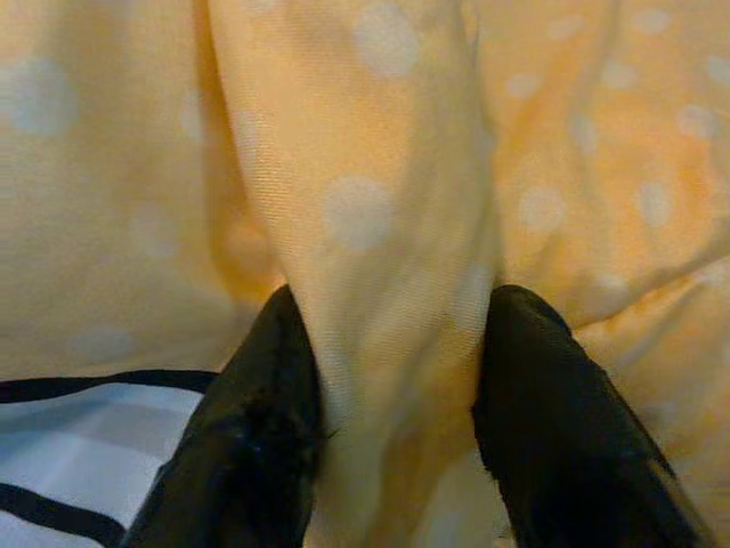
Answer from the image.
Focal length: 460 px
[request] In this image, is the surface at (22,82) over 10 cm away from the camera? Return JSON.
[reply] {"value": false}
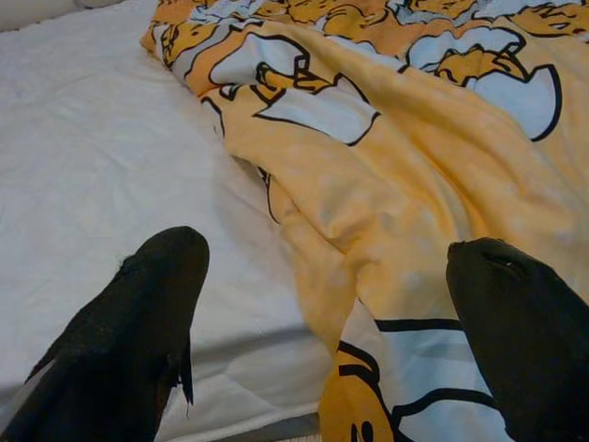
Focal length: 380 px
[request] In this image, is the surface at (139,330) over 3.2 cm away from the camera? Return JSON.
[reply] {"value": true}
